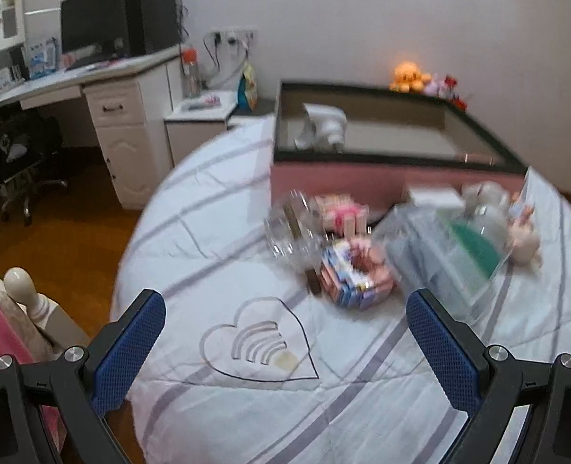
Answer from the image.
The range from the camera to the point at 160,41 is 104.2 centimetres.
Between the point at 100,341 and the point at 236,353, the object deeper in the scene is the point at 236,353.
The distance from the camera to the point at 222,373 comes out to 15.0 centimetres.
In the depth comparison of the point at 376,299 and the point at 218,249, the closer one is the point at 376,299.
The point at 316,238 lies at roughly 20.9 centimetres from the camera.
